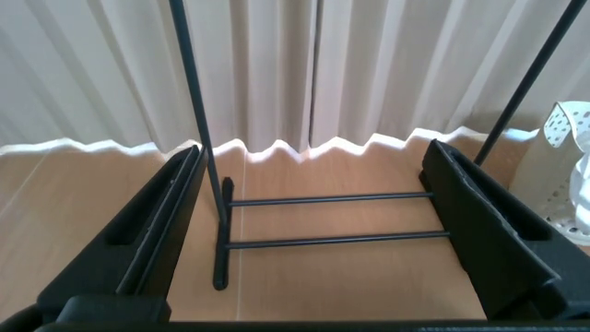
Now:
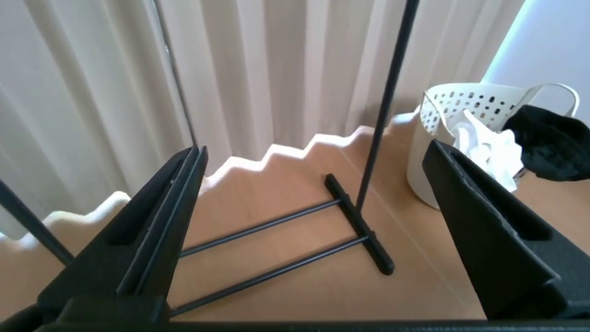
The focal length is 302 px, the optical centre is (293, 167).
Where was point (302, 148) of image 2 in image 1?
[404, 139]
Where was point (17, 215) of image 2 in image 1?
[198, 122]
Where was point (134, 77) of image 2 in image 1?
[283, 41]
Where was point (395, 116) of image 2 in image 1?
[507, 130]
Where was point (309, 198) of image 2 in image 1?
[401, 185]
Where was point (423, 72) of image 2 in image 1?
[554, 89]
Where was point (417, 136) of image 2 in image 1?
[531, 150]
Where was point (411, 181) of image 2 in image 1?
[513, 194]
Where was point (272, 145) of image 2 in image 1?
[375, 130]
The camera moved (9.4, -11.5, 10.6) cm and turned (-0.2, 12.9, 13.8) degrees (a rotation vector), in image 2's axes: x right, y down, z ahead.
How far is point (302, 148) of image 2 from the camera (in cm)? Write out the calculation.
Same point in image 1: (404, 139)
Lens distortion: small
Corrected for the turn = (404, 139) rotated by (0.2, -12.9, -13.8) degrees = (323, 123)
Disparity in y = 123 − 148 = -25 px
Pixels from centre = 123 − 167 = -44 px
Depth = (focal length × move down − pixels from centre × move ahead) / disparity = (302 × (-11.5) − (-44) × 10.6) / (-25) = (-3473 − (-466.4)) / (-25) = -3006.6 / (-25) = 120.3 cm
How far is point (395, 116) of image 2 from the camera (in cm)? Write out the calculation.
Same point in image 1: (507, 130)
Lens distortion: small
Corrected for the turn = (507, 130) rotated by (0.2, -12.9, -13.8) degrees = (405, 96)
Disparity in y = 96 − 116 = -20 px
Pixels from centre = 96 − 167 = -71 px
Depth = (focal length × move down − pixels from centre × move ahead) / disparity = (302 × (-11.5) − (-71) × 10.6) / (-20) = (-3473 − (-752.6)) / (-20) = -2720.4 / (-20) = 136.0 cm
